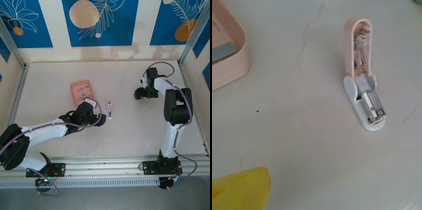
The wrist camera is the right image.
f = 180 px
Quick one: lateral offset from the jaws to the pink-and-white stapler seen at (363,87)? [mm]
Right: 17mm
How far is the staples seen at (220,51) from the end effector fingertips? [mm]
173mm
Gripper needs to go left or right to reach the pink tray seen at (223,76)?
Left
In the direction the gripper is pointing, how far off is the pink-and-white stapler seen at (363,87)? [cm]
10.9cm
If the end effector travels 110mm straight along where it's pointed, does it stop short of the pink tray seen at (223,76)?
No
